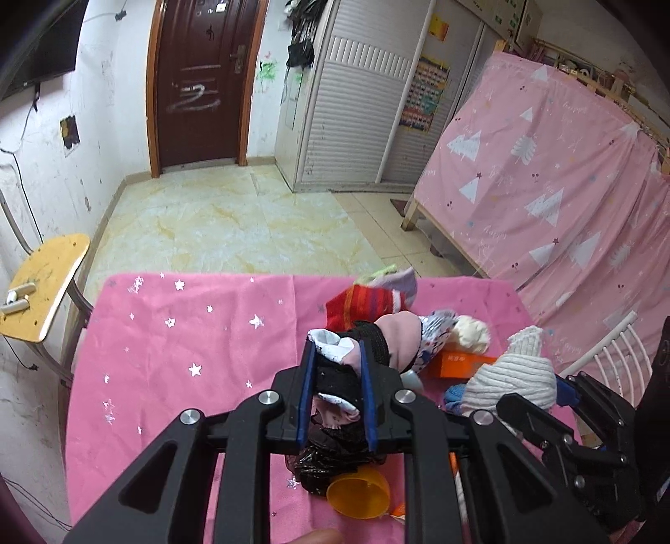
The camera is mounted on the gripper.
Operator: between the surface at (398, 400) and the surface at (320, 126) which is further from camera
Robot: the surface at (320, 126)
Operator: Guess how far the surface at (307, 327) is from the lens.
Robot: 0.23m
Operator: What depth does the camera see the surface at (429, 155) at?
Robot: 2.13m
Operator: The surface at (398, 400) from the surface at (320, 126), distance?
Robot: 1.84m
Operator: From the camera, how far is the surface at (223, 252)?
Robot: 1.31m
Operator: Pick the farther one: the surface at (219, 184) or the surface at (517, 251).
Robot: the surface at (219, 184)
